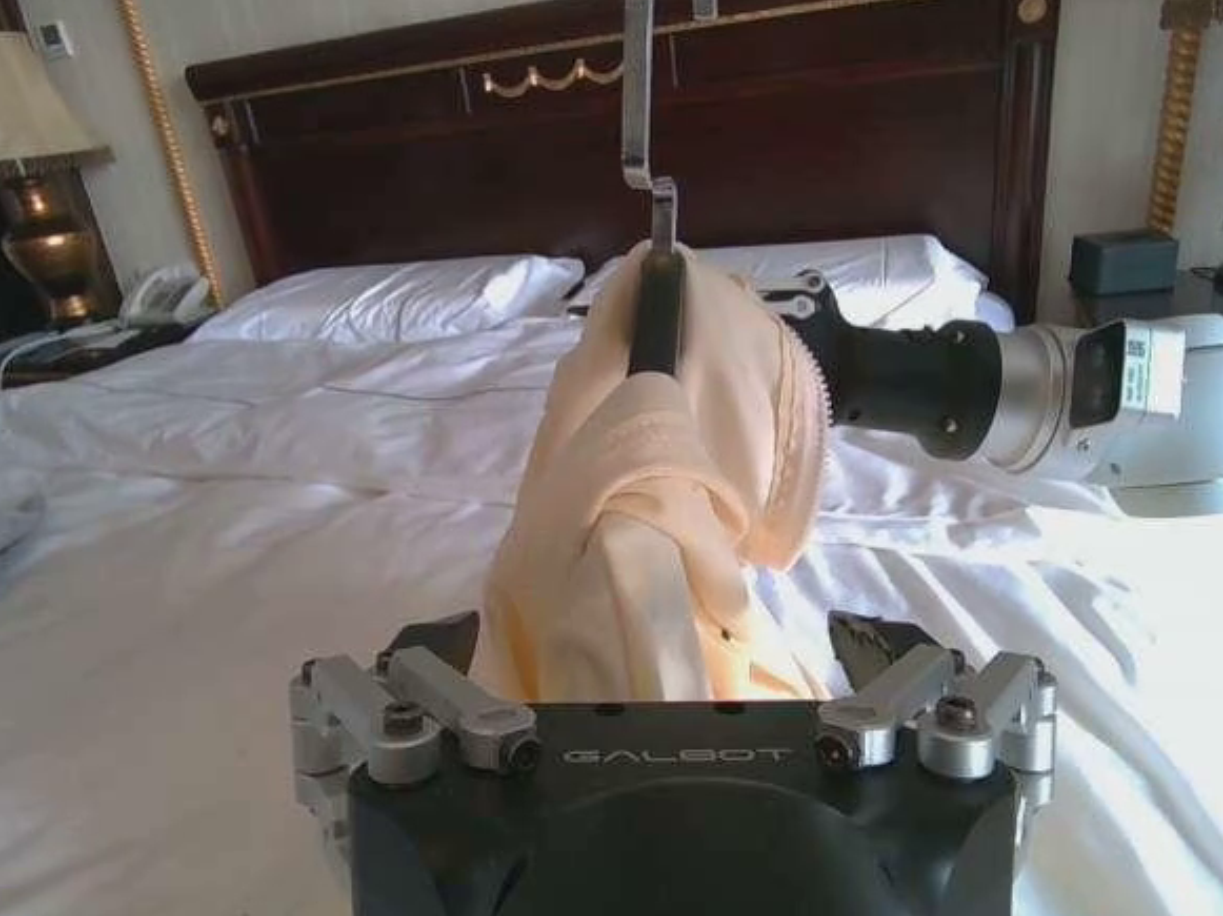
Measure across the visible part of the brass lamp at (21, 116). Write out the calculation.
Physical span ~ 58.0 cm
Opposite edges: (21, 34), (21, 270)
Apparent span = 270 - 34 = 236 px
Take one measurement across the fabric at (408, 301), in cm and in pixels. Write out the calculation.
Physical span ~ 79.3 cm
Opposite edges: (216, 316), (568, 289)
Apparent span = sqrt((568 - 216)**2 + (316 - 289)**2) = 353 px
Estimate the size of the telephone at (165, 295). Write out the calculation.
Physical span ~ 19.1 cm
Opposite edges: (129, 295), (207, 295)
Apparent span = 207 - 129 = 78 px
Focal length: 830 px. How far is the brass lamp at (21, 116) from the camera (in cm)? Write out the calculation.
Depth = focal length * physical span / apparent span = 830 * 58.0 / 236 = 204.0 cm
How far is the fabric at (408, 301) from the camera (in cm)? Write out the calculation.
Depth = focal length * physical span / apparent span = 830 * 79.3 / 353 = 186.5 cm
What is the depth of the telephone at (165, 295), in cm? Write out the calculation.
Depth = focal length * physical span / apparent span = 830 * 19.1 / 78 = 203.2 cm
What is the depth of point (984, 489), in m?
0.755
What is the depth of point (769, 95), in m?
1.639
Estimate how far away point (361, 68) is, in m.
1.889
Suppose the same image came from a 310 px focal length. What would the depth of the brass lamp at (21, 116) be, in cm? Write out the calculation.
Depth = focal length * physical span / apparent span = 310 * 58.0 / 236 = 76.2 cm
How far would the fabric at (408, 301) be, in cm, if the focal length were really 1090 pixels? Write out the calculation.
Depth = focal length * physical span / apparent span = 1090 * 79.3 / 353 = 244.9 cm
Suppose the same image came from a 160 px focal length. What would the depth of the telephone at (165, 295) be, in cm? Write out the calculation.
Depth = focal length * physical span / apparent span = 160 * 19.1 / 78 = 39.2 cm
